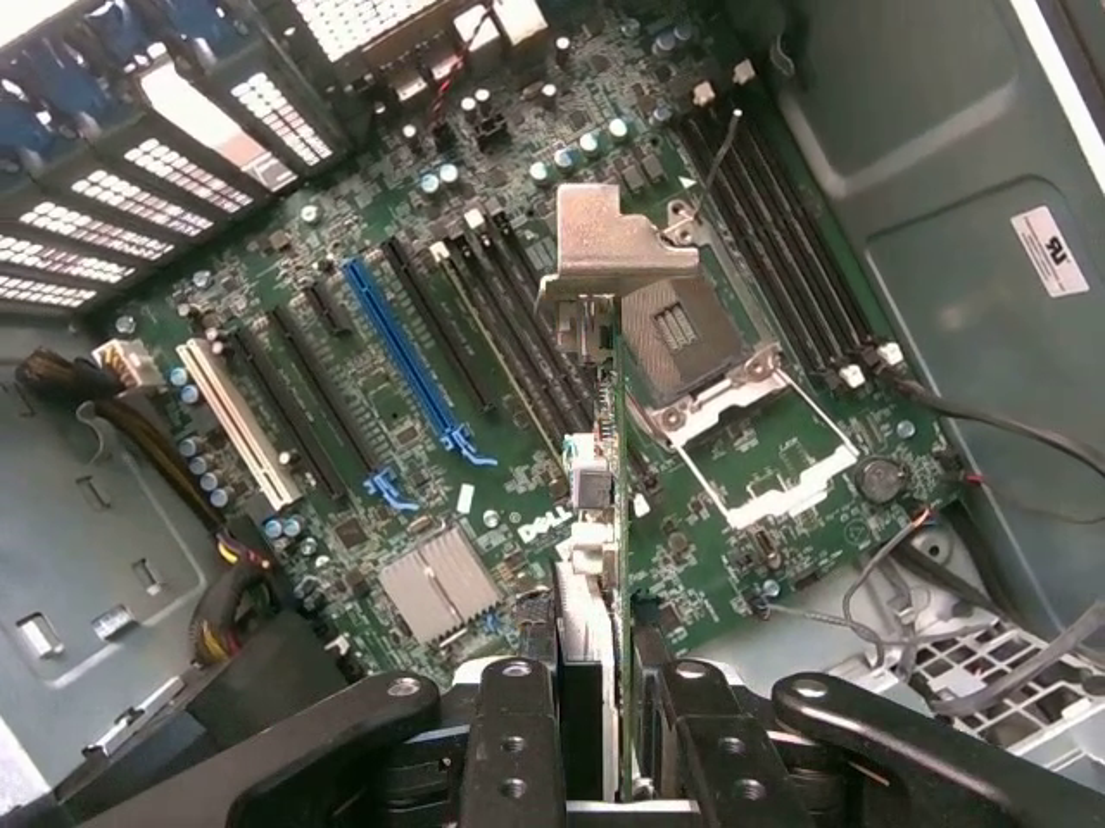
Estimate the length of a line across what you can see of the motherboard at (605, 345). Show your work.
Physical span ≈ 30.7 cm
Endpoints: (259, 531), (833, 223)
Span in pixels = sqrt((833 - 259)^2 + (531 - 223)^2) = 651 px
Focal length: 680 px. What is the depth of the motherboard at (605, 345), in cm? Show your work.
Depth = focal length * physical span / span in pixels = 680 * 30.7 / 651 = 32.1 cm
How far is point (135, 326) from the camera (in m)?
0.312
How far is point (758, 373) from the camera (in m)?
0.315
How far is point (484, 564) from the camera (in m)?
0.320
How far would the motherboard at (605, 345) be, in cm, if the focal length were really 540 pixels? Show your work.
Depth = focal length * physical span / span in pixels = 540 * 30.7 / 651 = 25.5 cm
